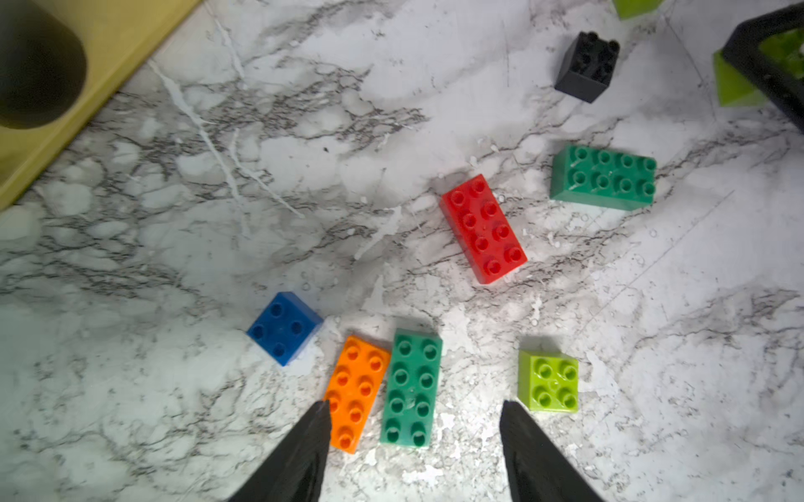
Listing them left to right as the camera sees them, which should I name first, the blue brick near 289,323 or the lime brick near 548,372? the blue brick
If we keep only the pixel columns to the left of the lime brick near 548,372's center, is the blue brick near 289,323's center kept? yes
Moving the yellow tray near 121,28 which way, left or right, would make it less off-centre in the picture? right
